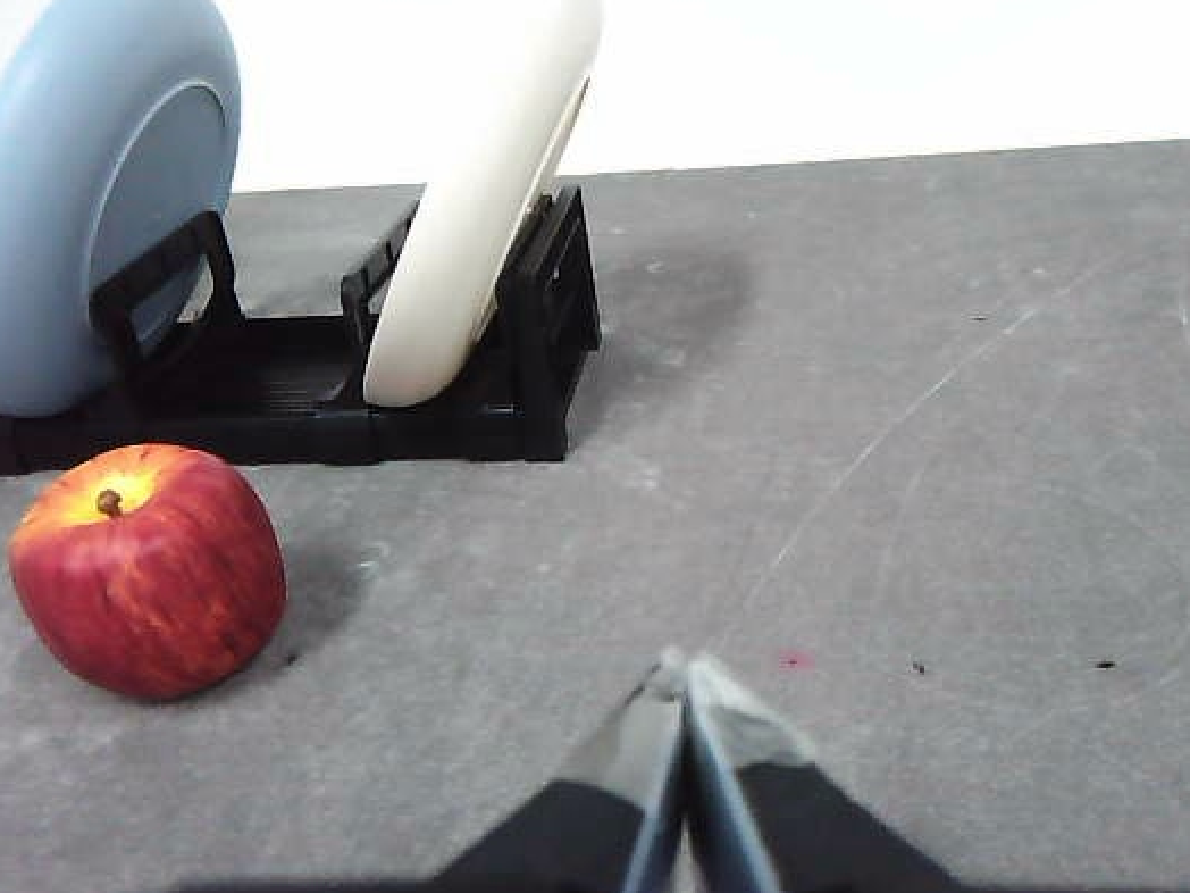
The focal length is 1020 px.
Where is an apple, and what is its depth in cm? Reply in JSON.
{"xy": [148, 571], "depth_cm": 28.1}
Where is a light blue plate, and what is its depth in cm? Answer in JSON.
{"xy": [107, 132], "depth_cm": 36.8}
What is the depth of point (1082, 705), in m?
0.288
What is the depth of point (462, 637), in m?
0.332
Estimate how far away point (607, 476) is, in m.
0.407
